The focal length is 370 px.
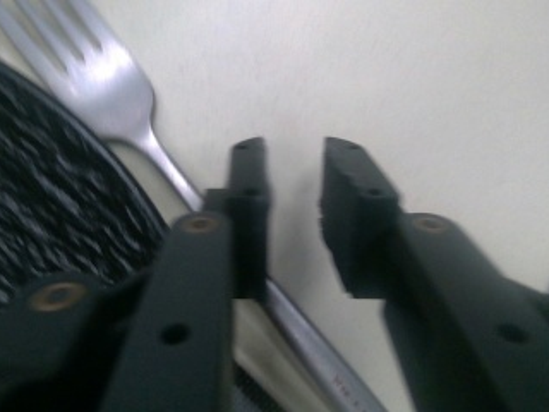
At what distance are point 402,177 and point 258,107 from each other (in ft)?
0.182

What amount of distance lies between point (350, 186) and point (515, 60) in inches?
4.23

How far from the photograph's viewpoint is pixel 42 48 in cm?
10.3

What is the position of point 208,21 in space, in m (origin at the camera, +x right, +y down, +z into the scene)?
(-0.021, -0.058, 0.116)

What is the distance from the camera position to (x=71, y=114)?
8.8 cm

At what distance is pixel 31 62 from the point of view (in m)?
0.102

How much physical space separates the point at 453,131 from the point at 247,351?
4.06 inches

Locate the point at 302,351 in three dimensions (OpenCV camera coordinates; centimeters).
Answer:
(0.9, 4.6, 11.7)

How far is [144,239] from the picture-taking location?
0.092 metres

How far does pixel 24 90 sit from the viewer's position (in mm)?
86

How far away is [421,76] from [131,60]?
0.097m

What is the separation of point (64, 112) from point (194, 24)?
0.050m

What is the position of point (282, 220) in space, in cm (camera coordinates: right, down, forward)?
(0.2, 0.5, 12.1)

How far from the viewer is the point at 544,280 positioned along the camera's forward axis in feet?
0.472

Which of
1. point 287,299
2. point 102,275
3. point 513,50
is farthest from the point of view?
point 513,50

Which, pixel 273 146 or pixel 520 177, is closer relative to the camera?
pixel 273 146

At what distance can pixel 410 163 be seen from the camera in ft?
0.429

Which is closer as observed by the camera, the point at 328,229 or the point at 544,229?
the point at 328,229

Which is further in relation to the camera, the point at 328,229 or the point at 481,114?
the point at 481,114

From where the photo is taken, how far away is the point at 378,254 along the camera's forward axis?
0.078 metres

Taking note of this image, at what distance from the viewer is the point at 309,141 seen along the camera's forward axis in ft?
0.404

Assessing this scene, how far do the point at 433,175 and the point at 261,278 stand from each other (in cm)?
8.2

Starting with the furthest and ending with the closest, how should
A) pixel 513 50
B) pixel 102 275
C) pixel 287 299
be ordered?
1. pixel 513 50
2. pixel 287 299
3. pixel 102 275
